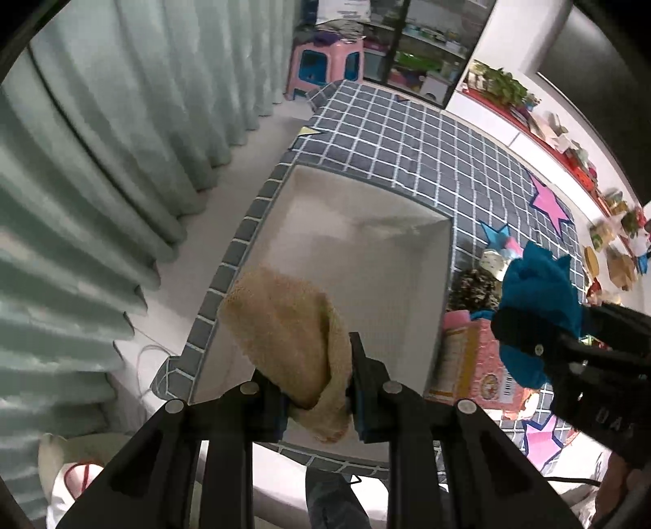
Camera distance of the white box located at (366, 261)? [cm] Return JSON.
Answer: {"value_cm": 33.9}
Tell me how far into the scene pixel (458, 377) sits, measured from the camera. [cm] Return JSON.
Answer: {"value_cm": 18.1}
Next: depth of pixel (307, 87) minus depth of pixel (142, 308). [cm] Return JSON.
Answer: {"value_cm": 35.7}
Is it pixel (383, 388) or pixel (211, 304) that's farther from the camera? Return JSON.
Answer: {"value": "pixel (211, 304)"}
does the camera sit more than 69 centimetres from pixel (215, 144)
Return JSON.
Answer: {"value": true}
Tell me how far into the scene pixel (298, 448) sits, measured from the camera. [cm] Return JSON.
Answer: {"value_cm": 17.8}
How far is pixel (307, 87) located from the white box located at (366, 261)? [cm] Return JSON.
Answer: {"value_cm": 135.8}
